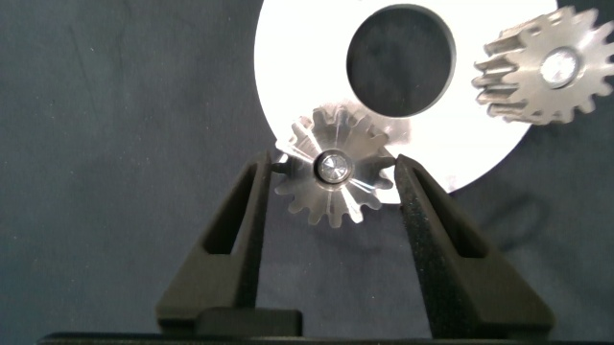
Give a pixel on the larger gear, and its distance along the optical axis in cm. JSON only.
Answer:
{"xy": [334, 174], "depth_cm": 12.4}

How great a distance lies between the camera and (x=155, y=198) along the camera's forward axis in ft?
0.562

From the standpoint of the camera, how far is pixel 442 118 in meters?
0.153

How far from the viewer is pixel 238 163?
165 mm

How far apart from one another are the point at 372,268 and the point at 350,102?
0.094 metres

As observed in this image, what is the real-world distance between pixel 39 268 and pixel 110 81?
0.404 ft

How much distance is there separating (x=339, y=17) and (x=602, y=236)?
0.182m

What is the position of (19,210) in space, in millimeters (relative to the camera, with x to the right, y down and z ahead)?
(-164, 22, 176)

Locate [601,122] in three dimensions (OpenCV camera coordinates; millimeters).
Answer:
(147, -25, 154)

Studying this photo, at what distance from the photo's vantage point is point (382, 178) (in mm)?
125

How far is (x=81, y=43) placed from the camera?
0.505 ft

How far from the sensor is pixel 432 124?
153 mm

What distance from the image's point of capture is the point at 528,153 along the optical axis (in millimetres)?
159

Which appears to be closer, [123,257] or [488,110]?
[488,110]

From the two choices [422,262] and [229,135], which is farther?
[229,135]

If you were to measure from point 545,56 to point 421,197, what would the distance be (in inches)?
3.21

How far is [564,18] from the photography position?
117 millimetres

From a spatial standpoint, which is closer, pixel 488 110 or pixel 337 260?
pixel 488 110
